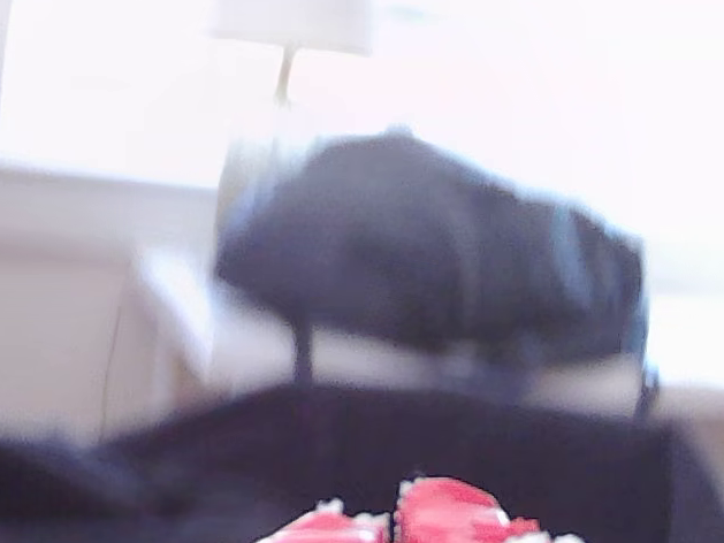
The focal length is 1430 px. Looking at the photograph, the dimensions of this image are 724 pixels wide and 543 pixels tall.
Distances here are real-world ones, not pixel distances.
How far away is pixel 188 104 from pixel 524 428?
1.188m

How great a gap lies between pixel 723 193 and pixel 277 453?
4.423 ft

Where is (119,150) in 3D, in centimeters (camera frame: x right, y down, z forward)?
(-29.0, -14.6, 169.3)

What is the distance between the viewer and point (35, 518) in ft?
1.662

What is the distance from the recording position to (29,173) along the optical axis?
5.466 ft

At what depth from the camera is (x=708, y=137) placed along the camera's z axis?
182.2 centimetres

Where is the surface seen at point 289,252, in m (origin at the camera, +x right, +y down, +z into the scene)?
(-0.063, -0.016, 1.240)

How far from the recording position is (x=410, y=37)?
5.677 feet

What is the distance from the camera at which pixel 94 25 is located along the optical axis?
1.660 m

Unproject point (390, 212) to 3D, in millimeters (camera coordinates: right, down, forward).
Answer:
(25, -51, 1225)

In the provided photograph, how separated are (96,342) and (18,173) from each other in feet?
0.750

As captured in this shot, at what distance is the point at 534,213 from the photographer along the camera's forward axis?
1240 mm

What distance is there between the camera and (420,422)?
58.7 centimetres

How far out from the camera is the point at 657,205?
5.987ft

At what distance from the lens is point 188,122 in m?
1.700

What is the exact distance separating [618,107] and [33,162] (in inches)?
28.95
